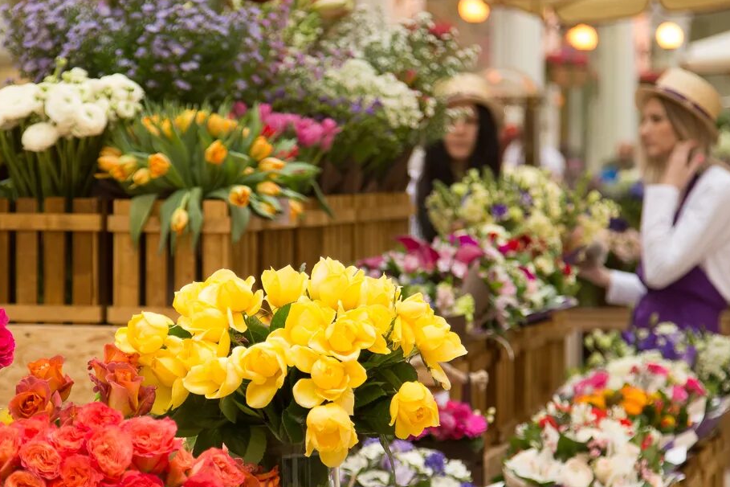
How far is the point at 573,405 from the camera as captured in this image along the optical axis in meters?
3.60

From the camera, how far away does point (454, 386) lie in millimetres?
3820

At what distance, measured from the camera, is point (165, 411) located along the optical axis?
1.94m

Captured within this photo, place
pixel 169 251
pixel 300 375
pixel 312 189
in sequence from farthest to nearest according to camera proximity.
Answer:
pixel 312 189 > pixel 169 251 > pixel 300 375

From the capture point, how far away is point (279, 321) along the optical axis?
77.3 inches

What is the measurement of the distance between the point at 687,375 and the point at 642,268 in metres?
1.20

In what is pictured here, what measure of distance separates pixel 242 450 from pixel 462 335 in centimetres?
205

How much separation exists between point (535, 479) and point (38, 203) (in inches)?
45.1

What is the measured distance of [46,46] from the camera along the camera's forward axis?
149 inches

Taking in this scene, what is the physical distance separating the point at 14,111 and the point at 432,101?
1.59 m

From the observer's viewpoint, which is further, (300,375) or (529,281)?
(529,281)

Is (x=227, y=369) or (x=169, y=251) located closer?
(x=227, y=369)

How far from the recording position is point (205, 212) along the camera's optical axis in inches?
132

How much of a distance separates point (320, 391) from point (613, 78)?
21313 mm

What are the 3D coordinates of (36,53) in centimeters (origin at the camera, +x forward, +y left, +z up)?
(383, 74, 43)

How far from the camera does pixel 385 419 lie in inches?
77.5

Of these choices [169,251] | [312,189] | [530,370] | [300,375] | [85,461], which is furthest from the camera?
[530,370]

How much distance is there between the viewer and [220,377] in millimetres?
1910

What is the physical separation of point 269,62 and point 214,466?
236 centimetres

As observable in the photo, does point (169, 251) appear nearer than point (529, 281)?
Yes

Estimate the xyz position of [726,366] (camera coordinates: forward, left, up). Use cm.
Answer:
(481, -102, -35)

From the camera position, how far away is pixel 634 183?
1005 cm

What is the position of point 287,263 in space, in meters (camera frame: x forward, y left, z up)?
(3.69, 0.17, -0.04)
